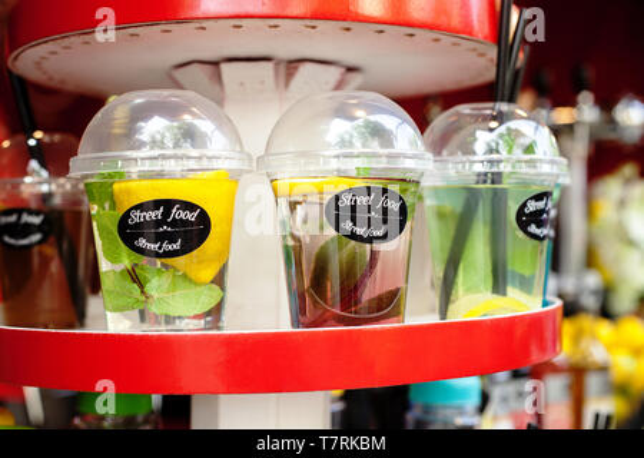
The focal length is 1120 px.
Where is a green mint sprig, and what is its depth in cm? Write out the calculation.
Location: (139, 274)
Edges: (86, 185), (182, 315)
Apparent size = sqrt((182 - 86)**2 + (315 - 185)**2) = 162 px
Physical size ~ 9.0 cm
Distance = focal length * physical size / apparent size = 1120 * 9.0 / 162 = 62.2 cm
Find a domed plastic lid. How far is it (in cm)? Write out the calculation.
Location: (159, 136)
Edges: (82, 138), (238, 133)
Apparent size = sqrt((238 - 82)**2 + (138 - 133)**2) = 156 px
Physical size ~ 8.7 cm
Distance = focal length * physical size / apparent size = 1120 * 8.7 / 156 = 62.5 cm
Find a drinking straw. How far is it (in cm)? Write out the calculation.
Location: (47, 199)
Edges: (10, 70), (82, 319)
Apparent size = sqrt((82 - 10)**2 + (319 - 70)**2) = 259 px
Physical size ~ 17.0 cm
Distance = focal length * physical size / apparent size = 1120 * 17.0 / 259 = 73.5 cm
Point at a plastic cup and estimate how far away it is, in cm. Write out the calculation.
Location: (162, 208)
Edges: (159, 90), (165, 328)
Apparent size = sqrt((165 - 159)**2 + (328 - 90)**2) = 238 px
Physical size ~ 13.2 cm
Distance = focal length * physical size / apparent size = 1120 * 13.2 / 238 = 62.1 cm
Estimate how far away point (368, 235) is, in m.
0.614
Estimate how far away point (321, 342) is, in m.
0.583
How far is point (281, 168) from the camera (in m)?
0.623
